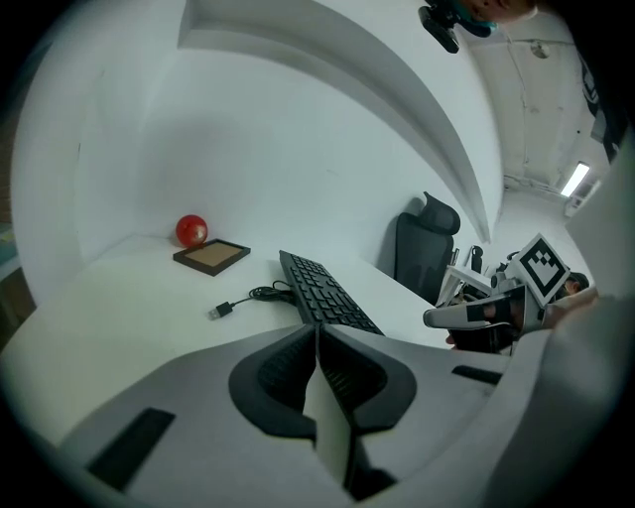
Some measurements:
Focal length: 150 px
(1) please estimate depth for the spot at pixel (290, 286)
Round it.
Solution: 25 centimeters
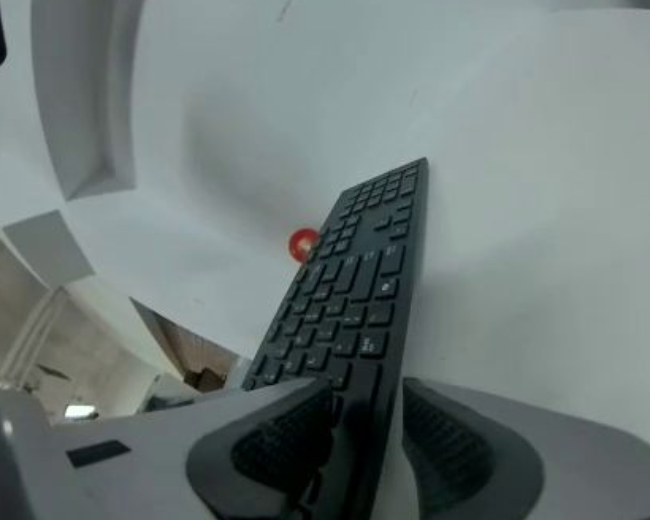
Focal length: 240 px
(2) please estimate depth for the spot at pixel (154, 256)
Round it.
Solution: 61 centimeters
